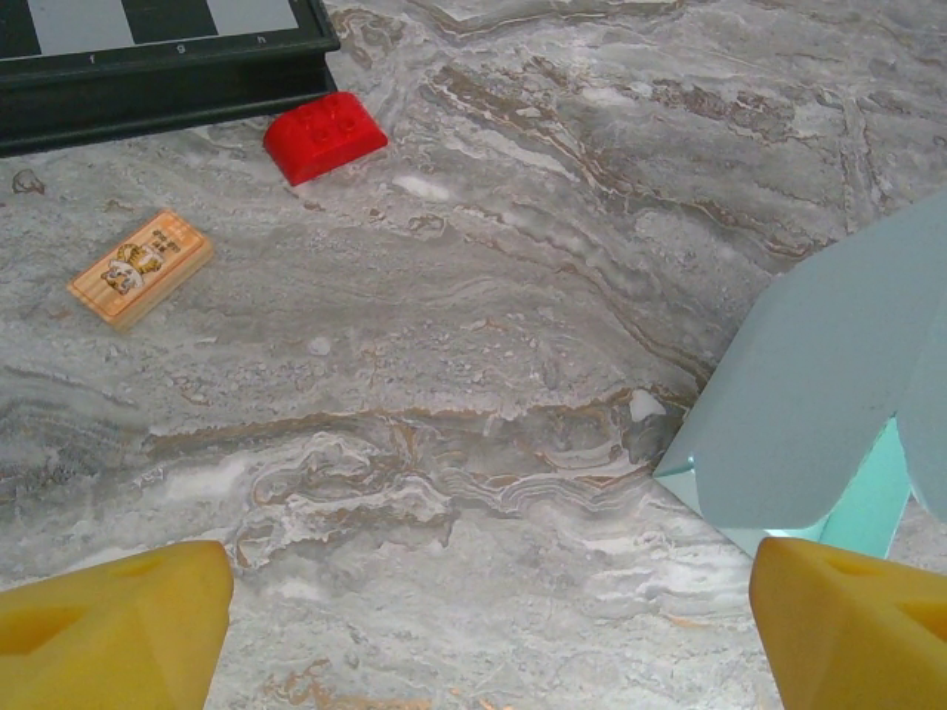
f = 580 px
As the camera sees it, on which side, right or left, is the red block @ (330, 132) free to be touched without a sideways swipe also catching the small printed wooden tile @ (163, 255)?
Right
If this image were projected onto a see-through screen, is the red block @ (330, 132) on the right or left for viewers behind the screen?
Right
